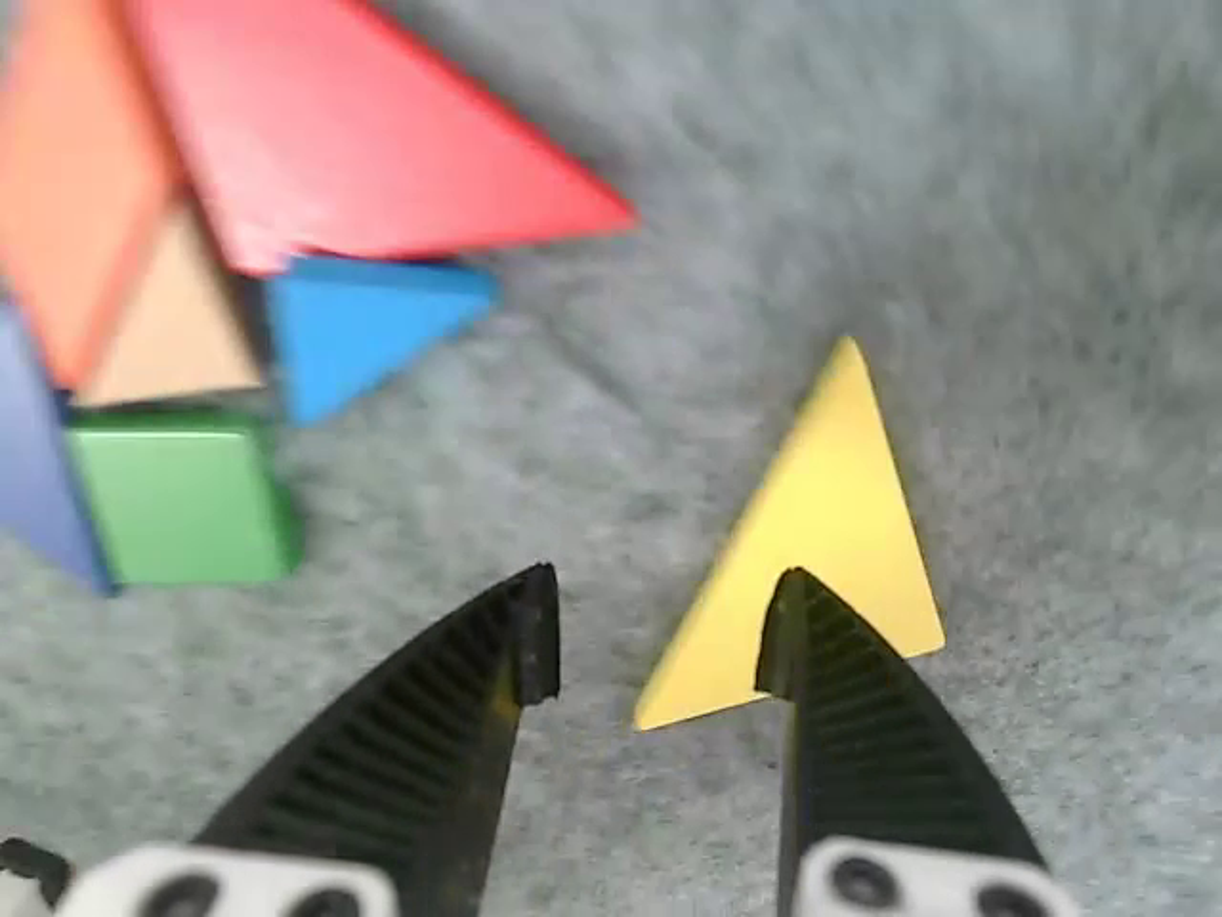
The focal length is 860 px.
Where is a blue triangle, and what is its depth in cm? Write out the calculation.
Location: (350, 319)
Edges: (337, 259), (402, 365)
Span in pixels = sqrt((402 - 337)^2 + (365 - 259)^2) = 124 px
Real span: about 2.1 cm
Distance from the camera = focal length * real span / span in pixels = 860 * 2.1 / 124 = 14.6 cm
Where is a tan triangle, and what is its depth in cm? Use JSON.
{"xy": [180, 344], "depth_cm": 15.3}
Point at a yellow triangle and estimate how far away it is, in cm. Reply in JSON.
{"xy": [829, 511], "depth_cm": 17.1}
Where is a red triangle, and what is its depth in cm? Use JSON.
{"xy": [333, 138], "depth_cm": 13.5}
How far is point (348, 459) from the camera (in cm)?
17.3
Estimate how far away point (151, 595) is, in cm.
19.2
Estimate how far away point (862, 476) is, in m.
0.167
